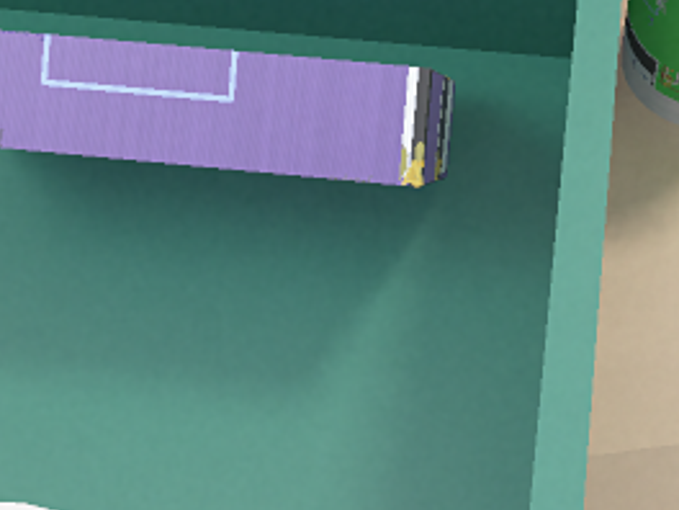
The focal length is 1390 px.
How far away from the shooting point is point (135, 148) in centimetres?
43.4

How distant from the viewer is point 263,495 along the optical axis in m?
0.462

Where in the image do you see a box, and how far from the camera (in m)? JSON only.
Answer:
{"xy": [171, 104], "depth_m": 0.431}

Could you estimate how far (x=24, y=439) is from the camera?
18.87 inches

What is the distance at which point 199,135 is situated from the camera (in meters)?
0.431

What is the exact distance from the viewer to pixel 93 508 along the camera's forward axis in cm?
46.6
